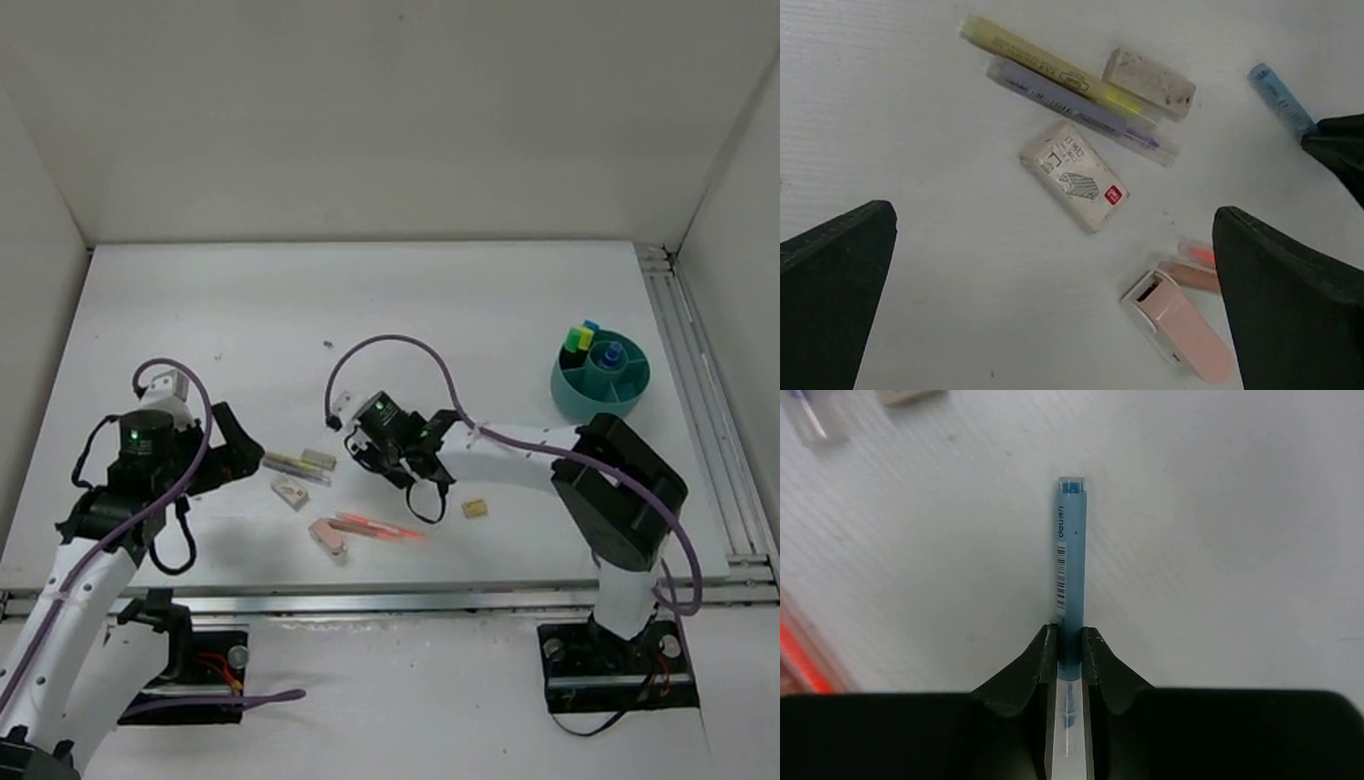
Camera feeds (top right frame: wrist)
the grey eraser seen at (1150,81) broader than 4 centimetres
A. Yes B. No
B.
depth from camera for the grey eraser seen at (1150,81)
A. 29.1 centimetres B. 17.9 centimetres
A.
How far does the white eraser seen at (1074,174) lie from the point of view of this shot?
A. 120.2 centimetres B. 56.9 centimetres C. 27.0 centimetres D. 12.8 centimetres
C.
